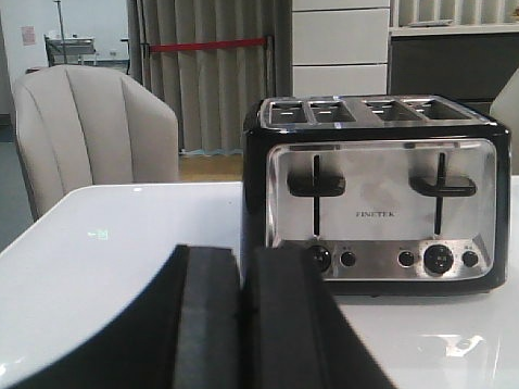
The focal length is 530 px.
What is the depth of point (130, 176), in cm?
170.4
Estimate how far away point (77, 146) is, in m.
1.591
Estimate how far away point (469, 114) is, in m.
0.546
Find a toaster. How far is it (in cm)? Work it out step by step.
Pixel: (389, 186)
Opposite edges: (243, 195), (508, 195)
Apparent size = 508 - 243 = 265 px
Physical size ≈ 24.8 cm
Depth = focal length · physical size / apparent size = 530 · 24.8 / 265 = 49.6 cm
